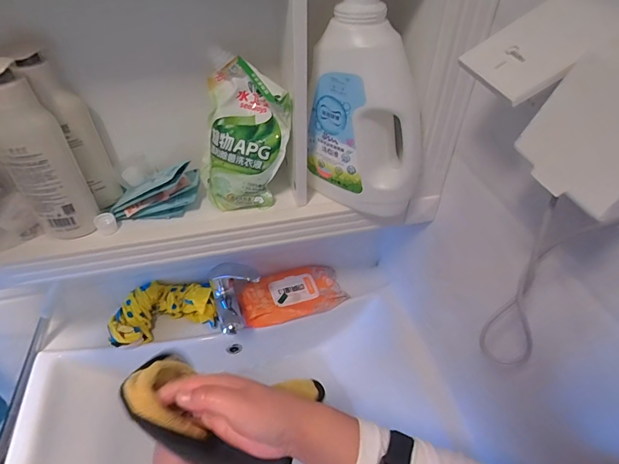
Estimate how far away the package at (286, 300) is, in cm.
81.5
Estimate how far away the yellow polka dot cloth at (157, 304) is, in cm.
76.5
